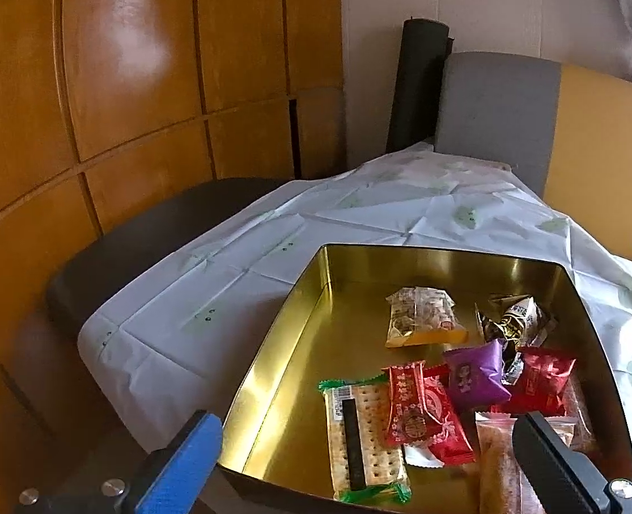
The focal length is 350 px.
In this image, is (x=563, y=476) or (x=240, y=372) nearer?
(x=563, y=476)

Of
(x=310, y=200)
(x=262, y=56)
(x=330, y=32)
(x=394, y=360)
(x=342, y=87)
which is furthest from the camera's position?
(x=342, y=87)

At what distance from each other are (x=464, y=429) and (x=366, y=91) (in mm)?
1459

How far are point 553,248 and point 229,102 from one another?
3.031 ft

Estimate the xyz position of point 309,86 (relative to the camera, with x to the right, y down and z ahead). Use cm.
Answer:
(-4.3, -66.1, 123.6)

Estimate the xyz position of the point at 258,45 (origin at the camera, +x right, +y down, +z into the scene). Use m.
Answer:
(-0.205, -0.685, 0.964)

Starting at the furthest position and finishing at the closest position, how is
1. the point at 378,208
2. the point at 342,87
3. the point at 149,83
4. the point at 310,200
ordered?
the point at 342,87, the point at 149,83, the point at 310,200, the point at 378,208

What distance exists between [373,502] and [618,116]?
1120 millimetres

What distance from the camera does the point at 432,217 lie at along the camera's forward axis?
536 millimetres

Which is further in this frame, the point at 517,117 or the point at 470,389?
the point at 517,117

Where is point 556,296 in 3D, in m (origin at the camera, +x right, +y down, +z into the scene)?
(0.260, 0.035, 0.311)

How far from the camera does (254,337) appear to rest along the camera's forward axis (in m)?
0.349

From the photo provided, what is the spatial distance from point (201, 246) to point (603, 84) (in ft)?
3.707

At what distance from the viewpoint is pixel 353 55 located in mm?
1333

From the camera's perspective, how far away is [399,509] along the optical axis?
0.582 feet

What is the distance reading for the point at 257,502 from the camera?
191 millimetres

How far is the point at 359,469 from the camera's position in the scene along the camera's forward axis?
0.188 metres

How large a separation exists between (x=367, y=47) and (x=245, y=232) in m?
1.159

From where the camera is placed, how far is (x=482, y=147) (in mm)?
951

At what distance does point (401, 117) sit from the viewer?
45.30 inches

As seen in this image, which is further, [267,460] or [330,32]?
[330,32]

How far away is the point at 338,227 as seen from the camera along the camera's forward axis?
1.760 feet

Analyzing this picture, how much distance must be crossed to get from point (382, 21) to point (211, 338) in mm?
1401
